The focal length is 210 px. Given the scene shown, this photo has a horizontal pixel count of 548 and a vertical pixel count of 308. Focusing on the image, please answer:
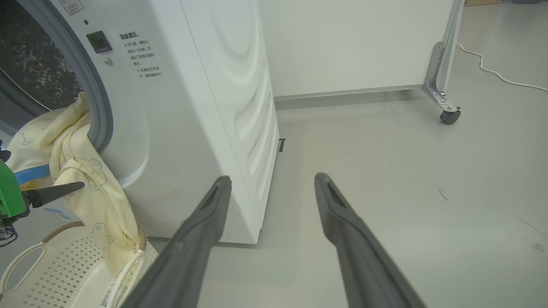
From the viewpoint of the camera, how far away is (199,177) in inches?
12.91

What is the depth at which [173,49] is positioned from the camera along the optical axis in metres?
0.21

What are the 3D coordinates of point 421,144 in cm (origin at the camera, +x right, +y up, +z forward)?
(44.9, 2.8, 63.4)

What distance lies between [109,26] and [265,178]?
414 mm

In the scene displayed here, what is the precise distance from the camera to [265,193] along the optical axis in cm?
53.2

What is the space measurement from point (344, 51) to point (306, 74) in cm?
14.1

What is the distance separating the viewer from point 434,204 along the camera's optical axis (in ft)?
1.62

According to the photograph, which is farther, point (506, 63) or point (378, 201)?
point (506, 63)

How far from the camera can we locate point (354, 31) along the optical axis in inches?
25.78

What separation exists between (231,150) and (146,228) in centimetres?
32.9

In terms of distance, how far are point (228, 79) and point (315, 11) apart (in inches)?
18.45

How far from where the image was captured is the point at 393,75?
0.74m

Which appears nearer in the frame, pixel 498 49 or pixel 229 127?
pixel 229 127

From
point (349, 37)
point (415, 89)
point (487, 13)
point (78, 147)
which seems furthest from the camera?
point (487, 13)

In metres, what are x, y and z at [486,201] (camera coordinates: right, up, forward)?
(0.501, -0.111, 0.480)

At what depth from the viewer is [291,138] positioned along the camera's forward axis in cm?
73.5

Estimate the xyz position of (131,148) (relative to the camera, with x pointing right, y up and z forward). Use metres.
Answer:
(-0.224, 0.010, 0.331)

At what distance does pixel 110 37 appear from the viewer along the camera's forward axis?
0.22m

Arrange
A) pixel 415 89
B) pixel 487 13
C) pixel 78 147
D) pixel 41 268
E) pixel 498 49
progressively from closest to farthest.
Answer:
pixel 78 147
pixel 41 268
pixel 415 89
pixel 498 49
pixel 487 13

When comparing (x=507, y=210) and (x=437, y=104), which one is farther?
(x=437, y=104)

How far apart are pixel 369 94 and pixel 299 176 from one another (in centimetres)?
51.2

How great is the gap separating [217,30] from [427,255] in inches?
22.02

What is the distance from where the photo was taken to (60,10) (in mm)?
207
